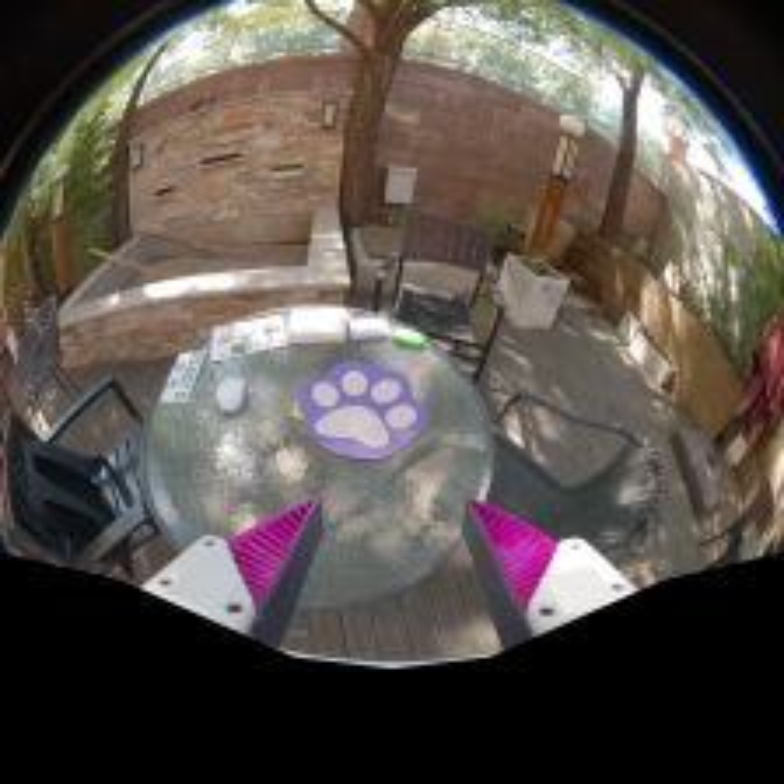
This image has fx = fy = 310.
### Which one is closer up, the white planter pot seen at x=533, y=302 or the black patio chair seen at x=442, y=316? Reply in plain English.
The black patio chair is in front.

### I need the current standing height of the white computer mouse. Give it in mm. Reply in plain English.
I'd say 35 mm.

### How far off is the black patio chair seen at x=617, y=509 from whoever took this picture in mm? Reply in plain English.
Approximately 612 mm.

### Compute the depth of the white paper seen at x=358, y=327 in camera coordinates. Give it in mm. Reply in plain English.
The depth is 806 mm.

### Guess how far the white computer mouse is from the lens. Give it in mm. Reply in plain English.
Roughly 586 mm.

